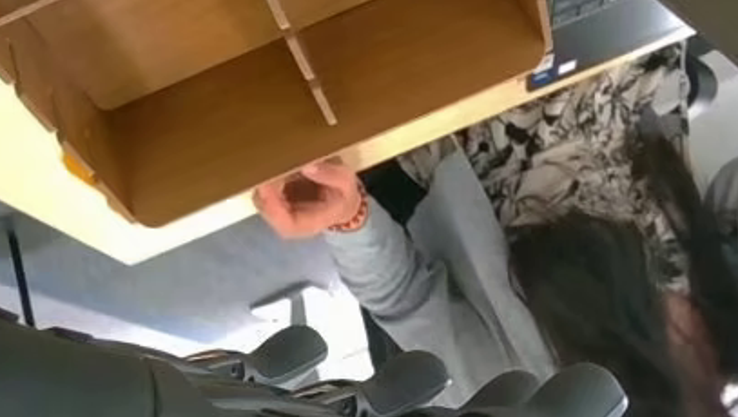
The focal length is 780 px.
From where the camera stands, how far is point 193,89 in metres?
0.349

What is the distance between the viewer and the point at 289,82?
1.123ft

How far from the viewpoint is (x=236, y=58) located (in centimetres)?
35.0

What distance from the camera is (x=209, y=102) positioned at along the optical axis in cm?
34.6

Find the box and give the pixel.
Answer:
[316,35]

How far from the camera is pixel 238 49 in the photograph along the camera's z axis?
0.348 m

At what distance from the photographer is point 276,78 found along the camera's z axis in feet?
1.128

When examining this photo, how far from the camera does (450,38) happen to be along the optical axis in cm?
33.6
